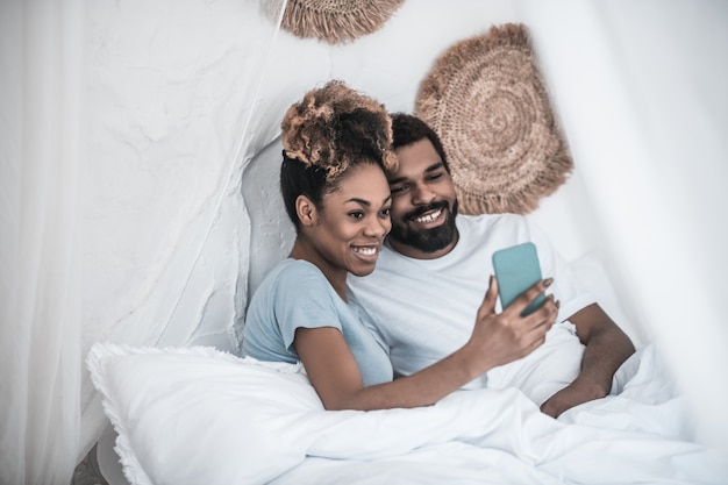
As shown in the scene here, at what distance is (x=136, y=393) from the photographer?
1055 mm

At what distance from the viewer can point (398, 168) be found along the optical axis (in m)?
1.51

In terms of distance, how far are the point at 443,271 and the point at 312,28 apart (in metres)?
0.63

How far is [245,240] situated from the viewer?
4.91ft

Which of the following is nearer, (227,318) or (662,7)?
(662,7)

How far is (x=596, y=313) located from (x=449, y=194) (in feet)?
1.41

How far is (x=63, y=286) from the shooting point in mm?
983

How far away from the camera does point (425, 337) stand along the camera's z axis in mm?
1493

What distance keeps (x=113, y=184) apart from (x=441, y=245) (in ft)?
2.46

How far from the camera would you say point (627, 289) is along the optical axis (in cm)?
86

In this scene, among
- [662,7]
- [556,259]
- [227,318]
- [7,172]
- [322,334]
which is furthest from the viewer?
[556,259]

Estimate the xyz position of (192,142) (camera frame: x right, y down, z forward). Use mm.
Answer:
(-279, -162, 1172)

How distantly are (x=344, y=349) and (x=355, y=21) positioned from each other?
2.99ft

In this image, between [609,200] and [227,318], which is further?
[227,318]

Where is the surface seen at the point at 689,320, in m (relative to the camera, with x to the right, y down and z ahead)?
(0.35, 0.08, 0.77)

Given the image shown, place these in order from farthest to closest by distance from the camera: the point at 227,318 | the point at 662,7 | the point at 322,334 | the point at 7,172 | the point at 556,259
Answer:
the point at 556,259
the point at 227,318
the point at 322,334
the point at 7,172
the point at 662,7

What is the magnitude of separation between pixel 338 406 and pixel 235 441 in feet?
0.58

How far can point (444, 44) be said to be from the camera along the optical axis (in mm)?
1896

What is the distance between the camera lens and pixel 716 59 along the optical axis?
0.76 m

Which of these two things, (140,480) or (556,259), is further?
(556,259)

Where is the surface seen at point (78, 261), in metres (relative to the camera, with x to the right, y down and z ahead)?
(-0.39, 0.03, 0.99)

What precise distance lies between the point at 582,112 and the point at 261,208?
853 millimetres

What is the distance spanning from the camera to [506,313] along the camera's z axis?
970mm
